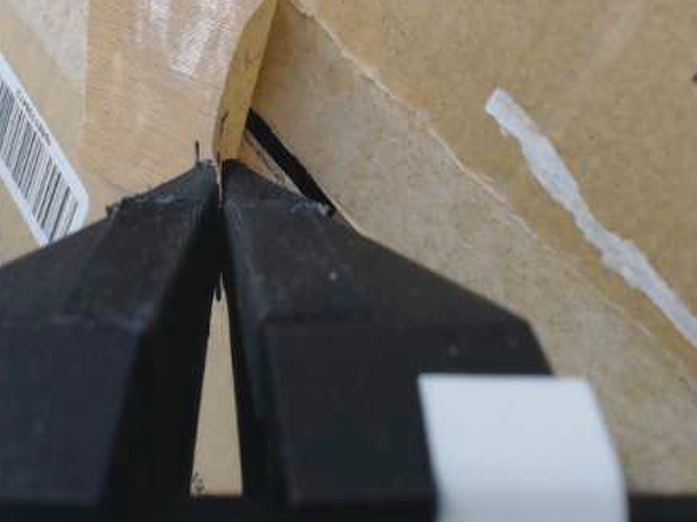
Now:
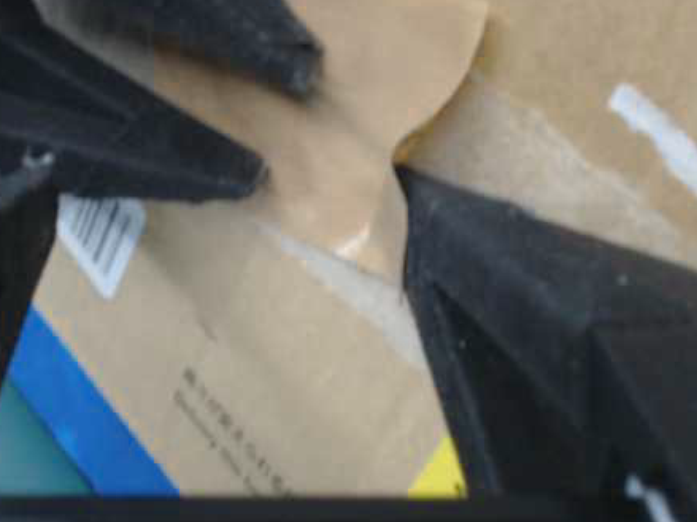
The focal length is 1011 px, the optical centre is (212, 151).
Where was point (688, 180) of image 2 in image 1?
[546, 182]
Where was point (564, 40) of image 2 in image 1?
[451, 45]
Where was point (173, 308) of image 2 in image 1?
hidden
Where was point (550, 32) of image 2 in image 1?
[439, 37]
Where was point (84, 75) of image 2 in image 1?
moved
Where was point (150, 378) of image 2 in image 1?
hidden
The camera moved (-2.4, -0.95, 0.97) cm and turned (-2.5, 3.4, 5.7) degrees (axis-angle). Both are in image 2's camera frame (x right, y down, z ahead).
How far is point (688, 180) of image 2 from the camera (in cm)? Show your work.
In image 1: (546, 182)
Lens distortion: small
Corrected for the turn = (546, 182) rotated by (2.5, -3.4, -5.7) degrees = (480, 108)
Disparity in x = 480 - 688 = -208 px
Pixels from centre = 480 - 212 = 268 px
Depth = (focal length × move right - pixels from centre × move ahead) / disparity = (1011 × (-2.4) - 268 × 0.97) / (-208) = (-2426.4 - 259.96) / (-208) = -2686.36 / (-208) = 12.9 cm
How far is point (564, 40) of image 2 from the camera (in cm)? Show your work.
In image 1: (451, 45)
Lens distortion: small
Corrected for the turn = (451, 45) rotated by (2.5, -3.4, -5.7) degrees = (376, -18)
Disparity in x = 376 - 564 = -188 px
Pixels from centre = 376 - 212 = 164 px
Depth = (focal length × move right - pixels from centre × move ahead) / disparity = (1011 × (-2.4) - 164 × 0.97) / (-188) = (-2426.4 - 159.08) / (-188) = -2585.48 / (-188) = 13.8 cm
